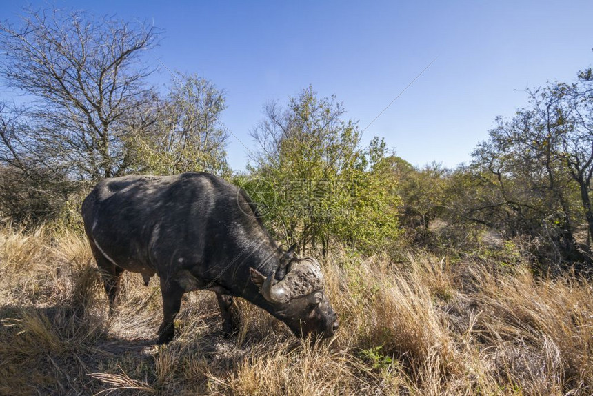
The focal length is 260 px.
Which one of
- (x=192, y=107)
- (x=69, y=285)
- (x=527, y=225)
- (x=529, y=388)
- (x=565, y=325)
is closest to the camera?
(x=529, y=388)

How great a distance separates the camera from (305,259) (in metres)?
3.06

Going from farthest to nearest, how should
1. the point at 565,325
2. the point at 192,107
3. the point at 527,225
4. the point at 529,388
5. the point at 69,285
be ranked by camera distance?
the point at 192,107 → the point at 527,225 → the point at 69,285 → the point at 565,325 → the point at 529,388

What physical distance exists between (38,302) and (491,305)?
22.4 feet

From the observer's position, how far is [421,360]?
2744 millimetres

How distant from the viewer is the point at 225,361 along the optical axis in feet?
10.1

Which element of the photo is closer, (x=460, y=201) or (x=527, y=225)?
(x=527, y=225)

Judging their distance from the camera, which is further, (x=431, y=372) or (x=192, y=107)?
(x=192, y=107)

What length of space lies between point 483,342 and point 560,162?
23.2ft

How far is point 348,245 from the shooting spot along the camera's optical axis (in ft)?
21.0

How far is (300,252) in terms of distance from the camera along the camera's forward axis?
6012mm

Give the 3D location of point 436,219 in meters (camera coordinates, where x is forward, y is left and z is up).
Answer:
(13.47, -7.15, -1.07)

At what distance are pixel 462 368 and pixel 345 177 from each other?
382 centimetres

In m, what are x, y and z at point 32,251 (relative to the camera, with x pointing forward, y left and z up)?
(5.67, 5.67, -1.15)

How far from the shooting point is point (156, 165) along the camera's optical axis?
725 centimetres

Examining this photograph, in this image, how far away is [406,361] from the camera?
9.35 feet

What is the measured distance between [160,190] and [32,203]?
27.1ft

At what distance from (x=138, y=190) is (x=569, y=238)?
33.8ft

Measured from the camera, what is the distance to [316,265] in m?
3.02

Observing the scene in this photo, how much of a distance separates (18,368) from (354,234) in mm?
5255

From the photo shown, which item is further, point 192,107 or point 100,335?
point 192,107

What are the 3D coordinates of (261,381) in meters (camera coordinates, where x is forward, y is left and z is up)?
(2.47, 0.33, -1.71)

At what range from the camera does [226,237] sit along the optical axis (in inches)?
130
